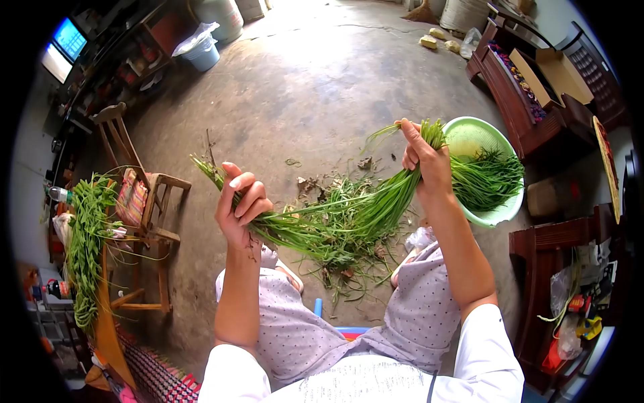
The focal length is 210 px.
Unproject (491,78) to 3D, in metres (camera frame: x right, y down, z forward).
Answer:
(0.947, -0.697, 0.717)

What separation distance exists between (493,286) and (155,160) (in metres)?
1.718

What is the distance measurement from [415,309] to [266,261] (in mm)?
427

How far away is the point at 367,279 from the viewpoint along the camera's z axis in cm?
78.8

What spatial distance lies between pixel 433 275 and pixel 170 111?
5.884 ft

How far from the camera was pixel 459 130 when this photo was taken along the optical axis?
1.698 feet

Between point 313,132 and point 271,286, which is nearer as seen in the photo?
point 271,286

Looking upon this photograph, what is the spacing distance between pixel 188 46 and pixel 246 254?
1.516m

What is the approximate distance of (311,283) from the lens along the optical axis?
0.800 m

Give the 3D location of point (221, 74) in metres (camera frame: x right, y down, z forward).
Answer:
(-0.733, -0.910, 1.135)

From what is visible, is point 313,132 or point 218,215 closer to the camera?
point 218,215

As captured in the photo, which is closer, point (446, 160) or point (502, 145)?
point (446, 160)

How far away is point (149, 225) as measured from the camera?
2.195 ft

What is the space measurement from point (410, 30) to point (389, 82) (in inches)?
27.48

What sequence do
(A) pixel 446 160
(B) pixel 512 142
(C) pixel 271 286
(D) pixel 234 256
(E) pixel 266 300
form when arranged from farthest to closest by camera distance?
1. (B) pixel 512 142
2. (C) pixel 271 286
3. (E) pixel 266 300
4. (D) pixel 234 256
5. (A) pixel 446 160

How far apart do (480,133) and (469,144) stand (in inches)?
2.35

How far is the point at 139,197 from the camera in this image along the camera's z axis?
2.256 feet

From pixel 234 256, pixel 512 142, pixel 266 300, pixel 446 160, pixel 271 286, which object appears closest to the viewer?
pixel 446 160

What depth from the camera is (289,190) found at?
89.7 centimetres

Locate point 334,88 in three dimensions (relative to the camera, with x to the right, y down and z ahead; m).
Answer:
(0.055, -0.609, 0.996)

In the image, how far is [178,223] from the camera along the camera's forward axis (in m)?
0.935

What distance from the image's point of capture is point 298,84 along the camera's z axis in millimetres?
1017

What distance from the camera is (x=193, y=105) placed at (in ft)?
3.588
